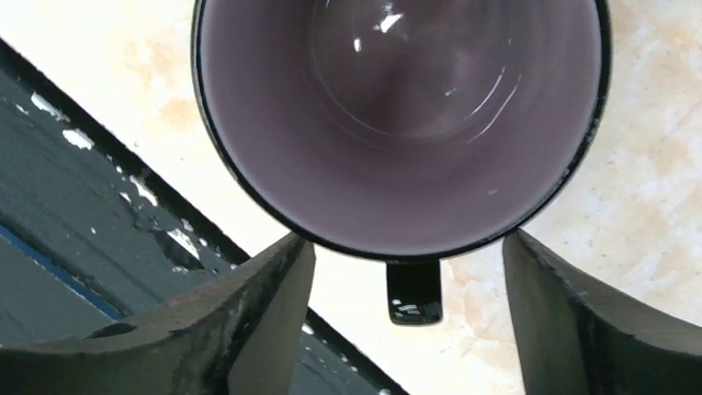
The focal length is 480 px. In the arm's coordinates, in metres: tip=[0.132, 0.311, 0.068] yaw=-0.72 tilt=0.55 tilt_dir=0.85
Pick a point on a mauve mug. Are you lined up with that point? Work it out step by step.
Mauve mug: at (402, 36)
Going straight down, the gripper lands at: (409, 179)
Offset right in the image ≈ -0.003 m
Offset up in the image ≈ 0.059 m
Image right, in the arm's axes = (cos(yaw), sin(yaw)) = (cos(-0.72), sin(-0.72)) = (0.752, -0.659)
Image up, in the arm's axes = (-sin(yaw), cos(yaw)) = (0.659, 0.752)
Move = offset right · image right + offset up · image up = -0.003 · (0.752, -0.659) + 0.059 · (0.659, 0.752) = (0.037, 0.046) m
Target = tip + move = (0.132, 0.311) + (0.037, 0.046) = (0.169, 0.357) m
Length of the move = √(0.037² + 0.046²) = 0.059 m
Lined up (within 0.02 m)? 0.059 ≥ 0.02, so no
